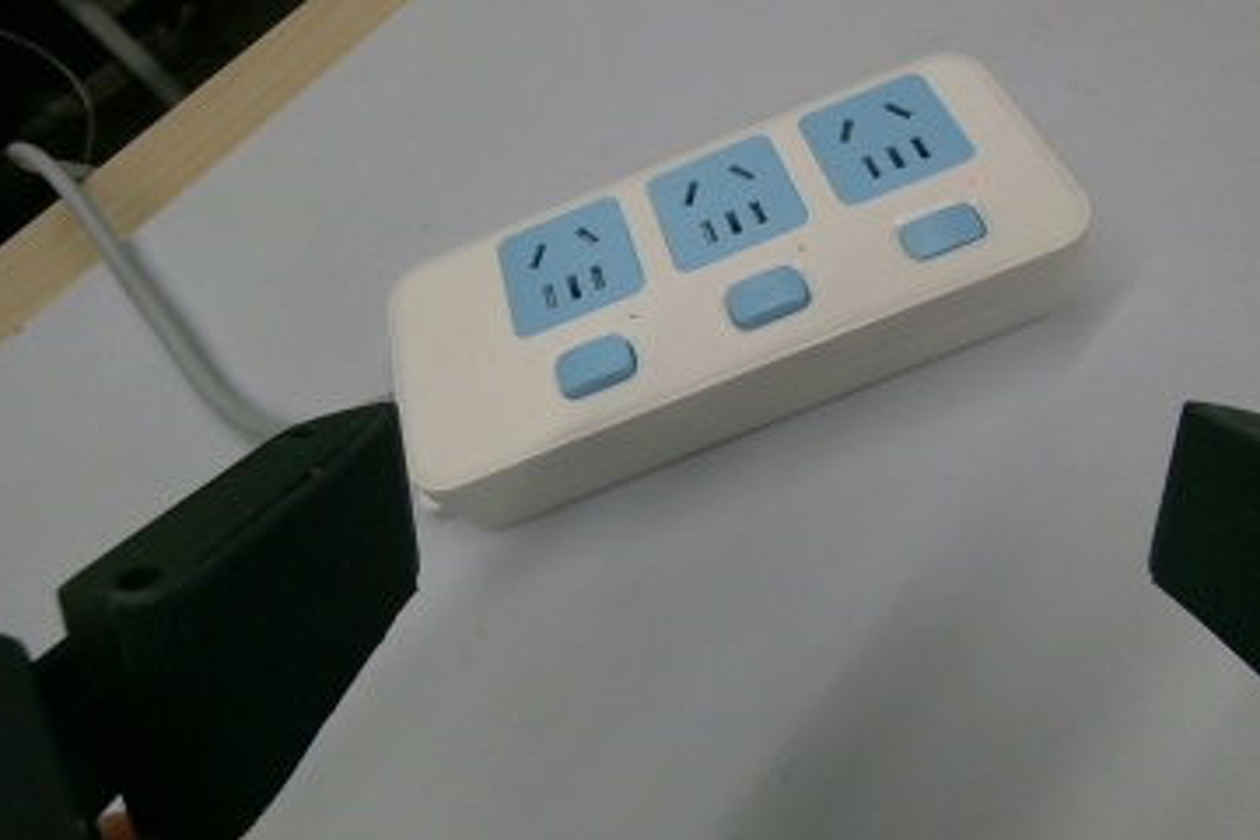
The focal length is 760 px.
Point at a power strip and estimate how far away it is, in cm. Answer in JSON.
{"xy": [827, 250], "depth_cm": 17.7}
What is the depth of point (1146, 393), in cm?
17.2
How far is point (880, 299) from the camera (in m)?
0.169
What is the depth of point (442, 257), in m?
0.201
